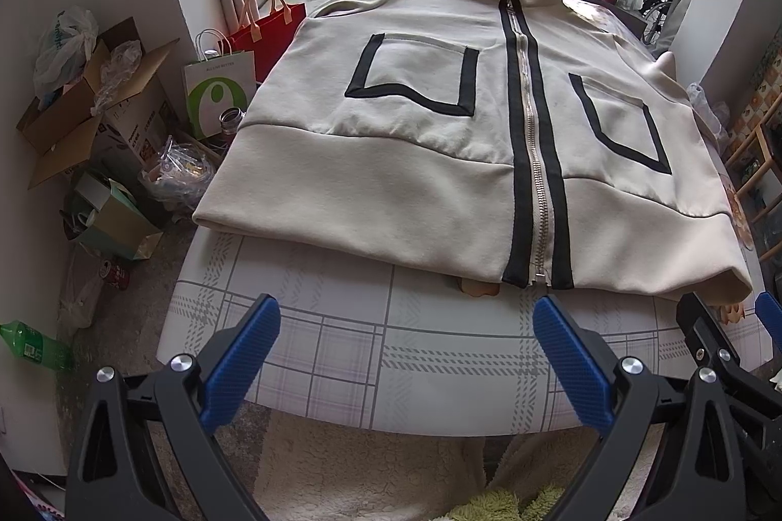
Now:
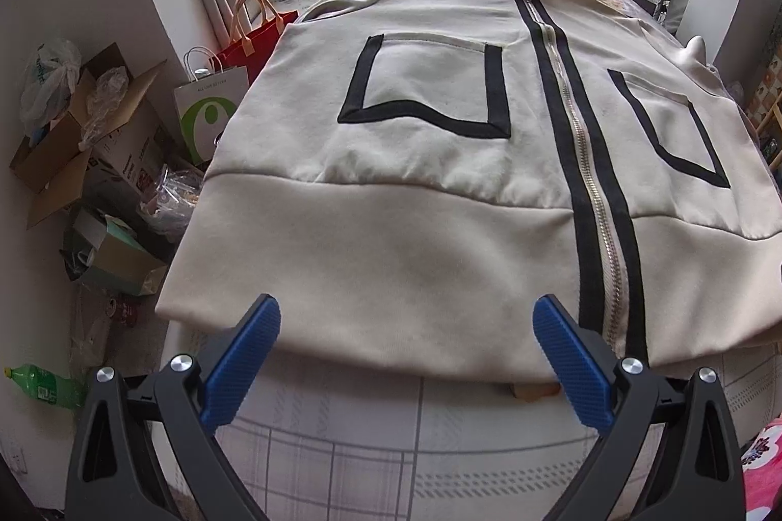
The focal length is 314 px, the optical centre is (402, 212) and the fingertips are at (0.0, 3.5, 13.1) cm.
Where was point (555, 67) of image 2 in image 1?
[522, 68]
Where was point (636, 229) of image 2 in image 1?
[566, 186]
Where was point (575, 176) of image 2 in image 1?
[521, 145]
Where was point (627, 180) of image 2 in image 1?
[564, 152]
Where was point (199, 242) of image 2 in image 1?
[234, 169]
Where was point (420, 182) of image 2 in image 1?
[401, 137]
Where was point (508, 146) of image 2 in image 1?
[470, 121]
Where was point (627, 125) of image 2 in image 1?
[573, 114]
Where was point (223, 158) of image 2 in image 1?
[255, 113]
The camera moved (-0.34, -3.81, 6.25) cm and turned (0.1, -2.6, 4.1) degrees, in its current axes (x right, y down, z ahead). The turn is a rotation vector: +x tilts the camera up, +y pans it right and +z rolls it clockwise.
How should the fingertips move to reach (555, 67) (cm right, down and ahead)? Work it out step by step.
Same point in image 1: (522, 68)
Lens distortion: too large to triangulate
Depth by eye ≈ 23.7 cm
Right of the camera ≈ 13.9 cm
Down from the camera ≈ -13.1 cm
From the fingertips = (right, down, depth) - fingertips = (13.9, -13.1, 23.7) - (0.0, 3.5, 13.1) = (13.9, -16.6, 10.6) cm
Would closing now pinch that exact spot? no
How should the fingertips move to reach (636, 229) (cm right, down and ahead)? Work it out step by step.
Same point in image 1: (566, 186)
Lens distortion: too large to triangulate
Depth by eye ≈ 14.1 cm
Right of the camera ≈ 13.3 cm
Down from the camera ≈ 1.0 cm
From the fingertips = (right, down, depth) - fingertips = (13.3, 1.0, 14.1) - (0.0, 3.5, 13.1) = (13.3, -2.5, 1.0) cm
Would closing now pinch that exact spot? no
